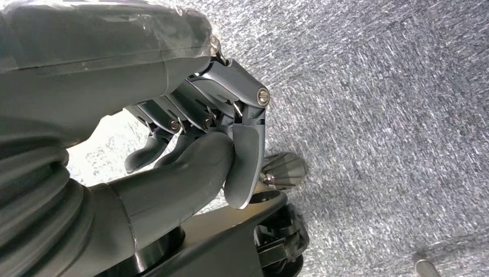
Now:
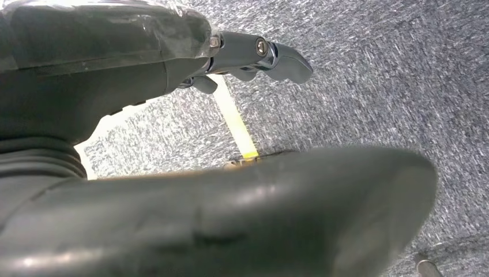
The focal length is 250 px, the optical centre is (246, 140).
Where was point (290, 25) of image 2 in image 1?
[283, 28]
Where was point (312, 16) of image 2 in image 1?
[304, 19]
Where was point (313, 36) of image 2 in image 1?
[306, 39]
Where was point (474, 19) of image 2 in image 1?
[466, 18]
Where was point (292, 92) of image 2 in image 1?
[286, 95]
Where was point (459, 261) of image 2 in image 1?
[458, 260]
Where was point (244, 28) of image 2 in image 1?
[238, 33]
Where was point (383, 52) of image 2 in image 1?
[376, 53]
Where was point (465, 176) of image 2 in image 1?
[461, 175]
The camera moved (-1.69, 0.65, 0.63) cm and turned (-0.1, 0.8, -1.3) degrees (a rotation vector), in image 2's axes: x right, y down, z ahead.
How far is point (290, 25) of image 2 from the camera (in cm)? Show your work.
Match in image 1: (283, 28)
Lens distortion: small
Corrected for the turn = (283, 28) rotated by (0.1, -0.8, 1.3) degrees = (282, 29)
Disparity in x = 282 - 290 = -8 px, too small to triangulate
Depth: about 56.4 cm
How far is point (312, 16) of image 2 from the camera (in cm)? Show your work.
Match in image 1: (304, 19)
Lens distortion: small
Corrected for the turn = (304, 19) rotated by (0.1, -0.8, 1.3) degrees = (303, 20)
Disparity in x = 303 - 312 = -9 px, too small to triangulate
Depth: about 55.4 cm
